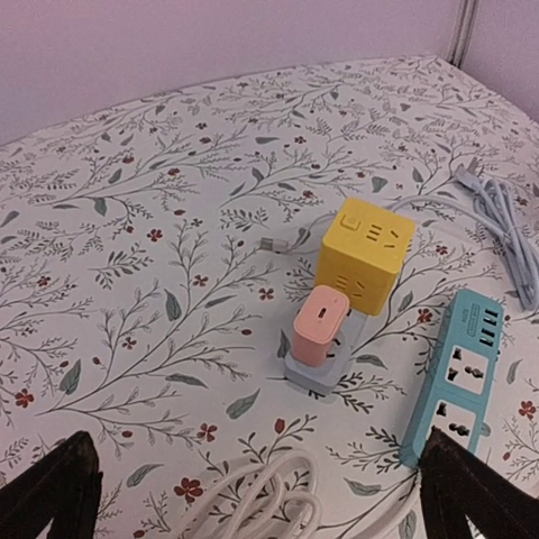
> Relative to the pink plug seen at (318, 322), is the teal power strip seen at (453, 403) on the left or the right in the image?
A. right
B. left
A
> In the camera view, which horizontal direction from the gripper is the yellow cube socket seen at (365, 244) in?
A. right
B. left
A
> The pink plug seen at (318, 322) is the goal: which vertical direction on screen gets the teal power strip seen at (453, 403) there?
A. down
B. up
B
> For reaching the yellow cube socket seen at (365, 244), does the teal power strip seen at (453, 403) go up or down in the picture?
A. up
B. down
A
